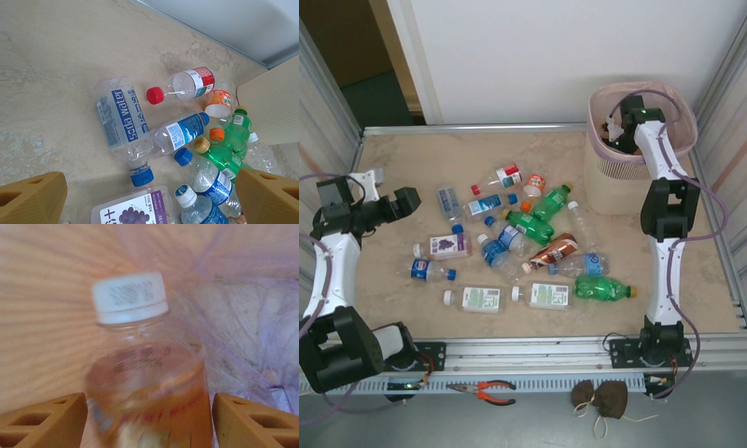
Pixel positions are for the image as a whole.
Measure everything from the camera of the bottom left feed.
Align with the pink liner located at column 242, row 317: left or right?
Right

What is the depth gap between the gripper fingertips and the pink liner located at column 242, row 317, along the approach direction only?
5.9 cm

